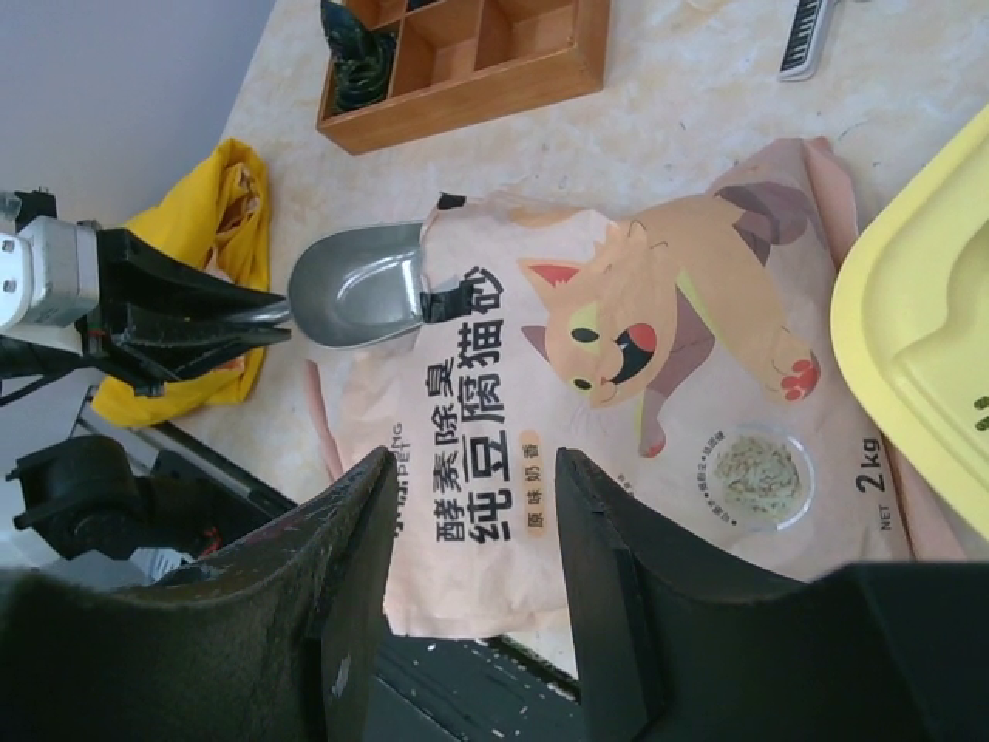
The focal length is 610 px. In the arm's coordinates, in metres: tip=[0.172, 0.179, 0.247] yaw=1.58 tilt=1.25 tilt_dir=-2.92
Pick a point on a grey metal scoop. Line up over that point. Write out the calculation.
Grey metal scoop: at (356, 285)
Where the gripper would land: (703, 525)
Error right in the picture ≈ -0.191 m
Error up in the picture ≈ 0.158 m
Picture right, in the arm's axes = (cos(yaw), sin(yaw)) = (cos(1.58), sin(1.58)) = (-0.009, 1.000)
Picture up, in the arm's axes = (-sin(yaw), cos(yaw)) = (-1.000, -0.009)
Move = error right × picture right + error up × picture up = -0.191 × (-0.009, 1.000) + 0.158 × (-1.000, -0.009) = (-0.156, -0.192) m
Target = tip + move = (0.172, 0.179) + (-0.156, -0.192) = (0.016, -0.013) m
Length of the move = √((-0.156)² + (-0.192)²) = 0.247 m
Lined up before the move (within 0.02 m)? 0.247 ≥ 0.02, so no
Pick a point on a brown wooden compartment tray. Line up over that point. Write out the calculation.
Brown wooden compartment tray: at (475, 61)
Where the gripper would land: (703, 525)
Error right in the picture ≈ -0.122 m
Error up in the picture ≈ 0.346 m
Picture right, in the arm's axes = (cos(yaw), sin(yaw)) = (cos(1.58), sin(1.58)) = (-0.009, 1.000)
Picture up, in the arm's axes = (-sin(yaw), cos(yaw)) = (-1.000, -0.009)
Move = error right × picture right + error up × picture up = -0.122 × (-0.009, 1.000) + 0.346 × (-1.000, -0.009) = (-0.345, -0.125) m
Target = tip + move = (0.172, 0.179) + (-0.345, -0.125) = (-0.173, 0.054) m
Length of the move = √((-0.345)² + (-0.125)²) = 0.367 m
Lined up before the move (within 0.02 m)? 0.367 ≥ 0.02, so no
